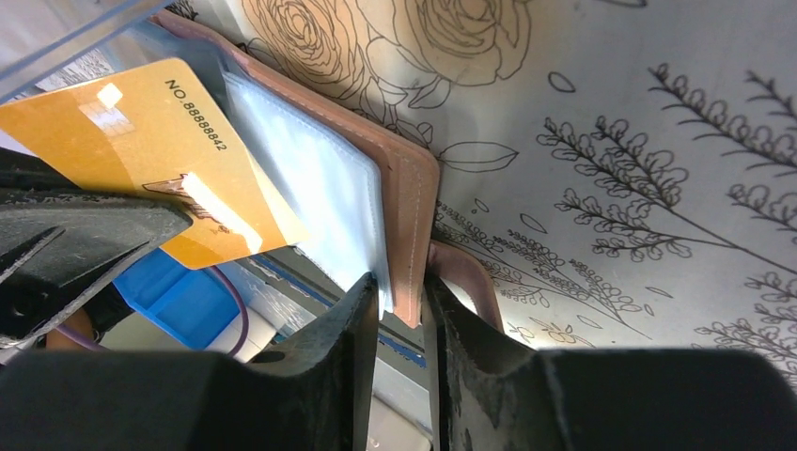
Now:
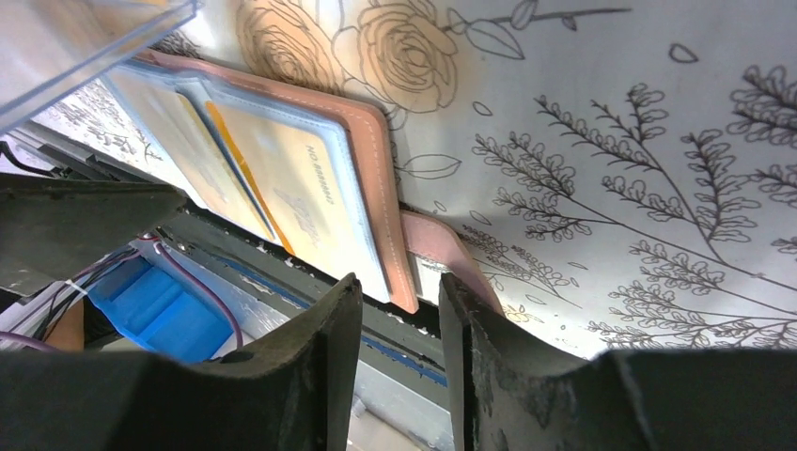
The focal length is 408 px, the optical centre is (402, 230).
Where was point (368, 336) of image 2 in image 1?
[382, 333]
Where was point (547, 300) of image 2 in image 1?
[605, 324]
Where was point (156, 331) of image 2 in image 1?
[165, 305]
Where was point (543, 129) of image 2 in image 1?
[653, 113]
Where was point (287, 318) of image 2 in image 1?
[298, 306]
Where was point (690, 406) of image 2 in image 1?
on the gripper
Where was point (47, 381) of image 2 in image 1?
on the gripper
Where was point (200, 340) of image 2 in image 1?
[209, 316]
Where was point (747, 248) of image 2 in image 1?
out of view
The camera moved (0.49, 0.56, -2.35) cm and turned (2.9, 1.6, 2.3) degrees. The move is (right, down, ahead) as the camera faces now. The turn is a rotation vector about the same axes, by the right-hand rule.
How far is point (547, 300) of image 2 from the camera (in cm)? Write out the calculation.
In image 1: (605, 324)
Lens distortion: small
With the camera's turn undone = (605, 324) rotated by (-2.9, -1.6, -2.3) degrees = (597, 337)
Disparity in x = 597 - 547 = 50 px
Pixels from centre = 597 - 402 = 195 px
Depth = (focal length * move right - pixels from centre * move ahead) / disparity = (408 * 0.49 - 195 * (-2.35)) / 50 = (199.92 - (-458.25)) / 50 = 658.17 / 50 = 13.2 cm
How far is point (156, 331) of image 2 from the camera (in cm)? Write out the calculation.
In image 1: (165, 305)
Lens distortion: small
With the camera's turn undone = (165, 305) rotated by (-2.9, -1.6, -2.3) degrees = (150, 338)
Disparity in y = 338 - 331 = 7 px, too small to triangulate
Depth by eye ≈ 69.1 cm
